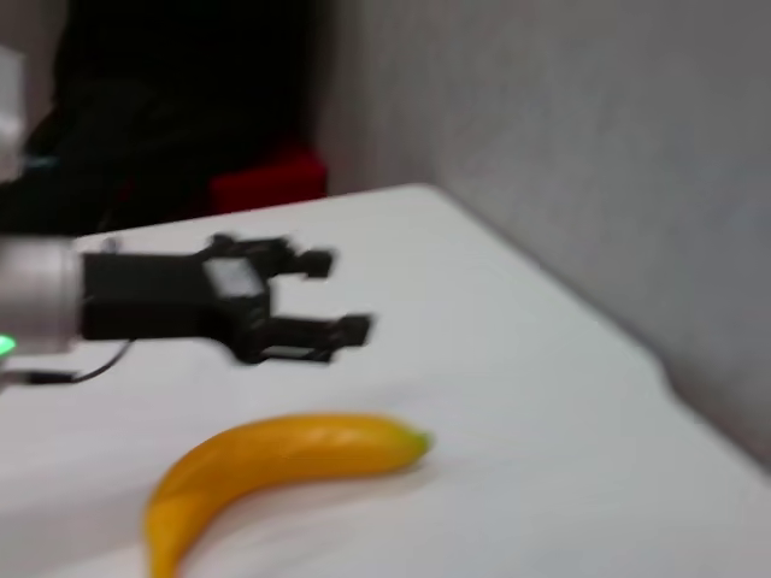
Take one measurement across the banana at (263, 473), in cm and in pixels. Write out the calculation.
True size ≈ 16.8 cm
Endpoints: (145, 530), (385, 416)
Apparent size = √((385 − 145)² + (530 − 416)²) = 266 px
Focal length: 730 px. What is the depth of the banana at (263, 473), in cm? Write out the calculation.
Distance from the camera = focal length × true size / apparent size = 730 × 16.8 / 266 = 46.1 cm
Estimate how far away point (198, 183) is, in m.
1.166
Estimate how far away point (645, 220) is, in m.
0.614
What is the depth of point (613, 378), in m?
0.604
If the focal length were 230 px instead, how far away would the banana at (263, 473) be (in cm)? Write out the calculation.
Distance from the camera = focal length × true size / apparent size = 230 × 16.8 / 266 = 14.5 cm
